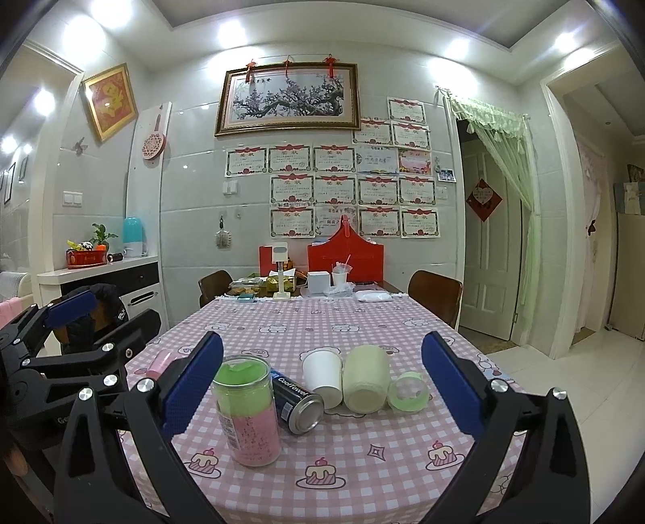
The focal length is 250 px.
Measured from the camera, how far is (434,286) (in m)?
1.033

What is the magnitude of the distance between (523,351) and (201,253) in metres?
2.761

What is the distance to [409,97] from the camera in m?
1.414

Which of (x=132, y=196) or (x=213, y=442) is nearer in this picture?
(x=213, y=442)

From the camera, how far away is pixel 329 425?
30.2 cm

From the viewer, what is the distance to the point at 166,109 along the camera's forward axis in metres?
1.334

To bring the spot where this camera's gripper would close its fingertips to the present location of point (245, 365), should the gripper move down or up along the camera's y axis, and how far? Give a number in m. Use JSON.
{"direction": "down", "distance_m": 0.080}

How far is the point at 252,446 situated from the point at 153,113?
2134 millimetres

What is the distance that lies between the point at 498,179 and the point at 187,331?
2.589 meters

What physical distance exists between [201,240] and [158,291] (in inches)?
19.33

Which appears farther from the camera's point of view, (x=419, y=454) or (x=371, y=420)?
(x=371, y=420)

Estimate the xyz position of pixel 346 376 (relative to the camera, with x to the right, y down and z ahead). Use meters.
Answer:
(0.038, 0.172, 0.350)

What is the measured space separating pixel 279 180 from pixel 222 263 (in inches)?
25.09

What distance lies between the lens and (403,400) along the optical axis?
33.4 cm

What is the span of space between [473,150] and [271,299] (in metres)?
2.407

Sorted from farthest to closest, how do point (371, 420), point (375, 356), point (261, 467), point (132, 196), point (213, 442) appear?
point (132, 196) → point (375, 356) → point (371, 420) → point (213, 442) → point (261, 467)

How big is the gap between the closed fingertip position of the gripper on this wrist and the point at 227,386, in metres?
0.138

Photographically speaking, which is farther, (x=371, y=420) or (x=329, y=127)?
(x=329, y=127)

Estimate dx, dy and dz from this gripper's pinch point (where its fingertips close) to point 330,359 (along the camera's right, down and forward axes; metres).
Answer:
(0.014, 0.123, 0.260)

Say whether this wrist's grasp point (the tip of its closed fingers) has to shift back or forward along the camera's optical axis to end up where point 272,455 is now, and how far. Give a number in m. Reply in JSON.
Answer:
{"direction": "forward", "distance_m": 0.096}

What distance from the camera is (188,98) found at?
135.9 centimetres

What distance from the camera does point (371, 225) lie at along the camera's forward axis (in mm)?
1515

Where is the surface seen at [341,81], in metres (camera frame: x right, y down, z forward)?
(0.137, -1.250, 1.377)

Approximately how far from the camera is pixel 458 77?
1.392 m

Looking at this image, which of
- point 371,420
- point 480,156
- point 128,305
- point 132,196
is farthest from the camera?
point 480,156

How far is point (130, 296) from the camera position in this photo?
1159 millimetres

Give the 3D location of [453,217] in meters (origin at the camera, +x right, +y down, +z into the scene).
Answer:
(0.905, -0.310, 1.520)
